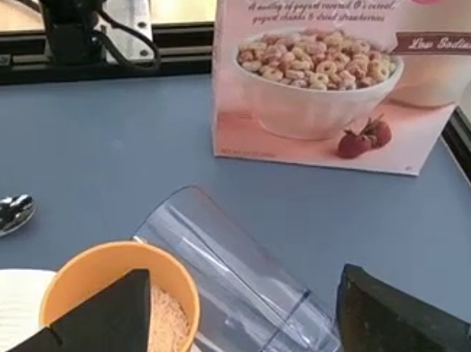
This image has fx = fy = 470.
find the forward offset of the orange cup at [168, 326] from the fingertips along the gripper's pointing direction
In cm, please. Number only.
12.4
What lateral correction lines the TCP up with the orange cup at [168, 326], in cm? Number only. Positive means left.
+2.7
